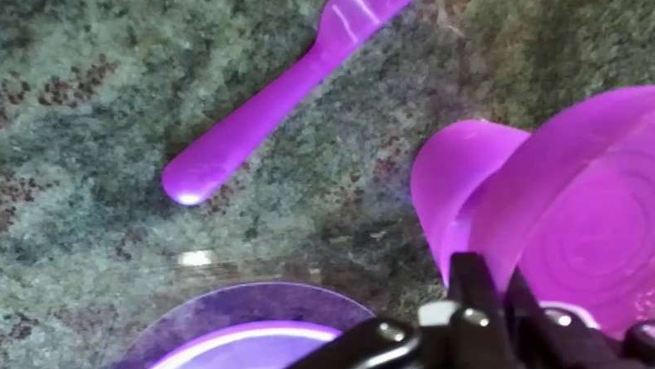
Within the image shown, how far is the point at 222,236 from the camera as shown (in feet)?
0.960

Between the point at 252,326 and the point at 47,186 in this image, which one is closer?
the point at 47,186

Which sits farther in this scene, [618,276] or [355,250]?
[355,250]

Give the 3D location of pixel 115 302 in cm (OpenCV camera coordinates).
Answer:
(-10.2, 5.7, 29.6)

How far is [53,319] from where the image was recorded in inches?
11.58

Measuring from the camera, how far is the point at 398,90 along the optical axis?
0.922 ft

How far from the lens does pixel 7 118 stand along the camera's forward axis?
10.31 inches

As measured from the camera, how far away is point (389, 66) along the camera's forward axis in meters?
0.277

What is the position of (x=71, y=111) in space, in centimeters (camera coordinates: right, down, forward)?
(-10.7, -3.0, 26.5)

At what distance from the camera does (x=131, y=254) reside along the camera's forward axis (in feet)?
0.948

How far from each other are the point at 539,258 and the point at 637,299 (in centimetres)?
4.2

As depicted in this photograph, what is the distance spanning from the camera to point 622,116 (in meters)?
0.141

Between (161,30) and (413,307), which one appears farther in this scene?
(413,307)

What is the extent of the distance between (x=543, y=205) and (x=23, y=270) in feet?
0.790

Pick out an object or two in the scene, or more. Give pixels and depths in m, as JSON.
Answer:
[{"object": "purple knife", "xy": [337, 33], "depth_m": 0.267}, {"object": "cup", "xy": [464, 158], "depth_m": 0.237}, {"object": "purple bowl", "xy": [607, 215], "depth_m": 0.190}]

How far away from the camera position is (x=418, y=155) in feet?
0.946

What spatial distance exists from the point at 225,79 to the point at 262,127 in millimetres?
25

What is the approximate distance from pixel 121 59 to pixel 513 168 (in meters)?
0.173
